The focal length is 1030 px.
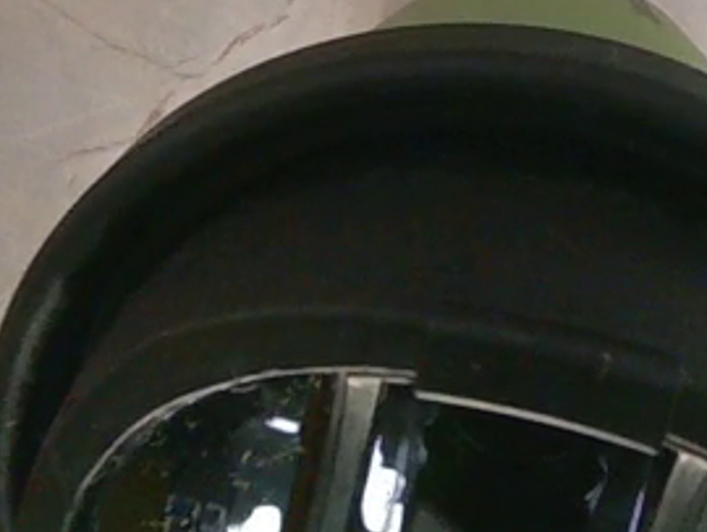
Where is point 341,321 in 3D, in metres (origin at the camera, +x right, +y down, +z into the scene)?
(-0.001, 0.003, 0.067)

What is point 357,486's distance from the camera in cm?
7.3

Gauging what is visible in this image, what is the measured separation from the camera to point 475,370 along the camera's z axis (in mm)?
65

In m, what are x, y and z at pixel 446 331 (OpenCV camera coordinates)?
(0.006, 0.004, 0.065)

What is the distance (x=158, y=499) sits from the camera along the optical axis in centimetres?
8.1

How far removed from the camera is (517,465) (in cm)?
6.9

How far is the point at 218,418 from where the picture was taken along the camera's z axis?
75mm

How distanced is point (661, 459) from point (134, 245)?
0.045 metres

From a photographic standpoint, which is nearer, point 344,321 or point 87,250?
point 344,321

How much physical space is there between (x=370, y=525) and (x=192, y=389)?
0.016 metres

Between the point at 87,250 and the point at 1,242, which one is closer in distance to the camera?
the point at 87,250

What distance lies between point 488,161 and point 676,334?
19 millimetres

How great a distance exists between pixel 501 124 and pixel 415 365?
0.068 feet

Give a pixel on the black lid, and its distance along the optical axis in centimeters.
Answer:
(493, 279), 6.7 centimeters

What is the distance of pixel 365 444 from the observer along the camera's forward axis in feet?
0.233

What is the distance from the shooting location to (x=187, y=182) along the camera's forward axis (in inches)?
3.25

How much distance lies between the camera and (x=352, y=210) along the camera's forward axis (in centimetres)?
7.4
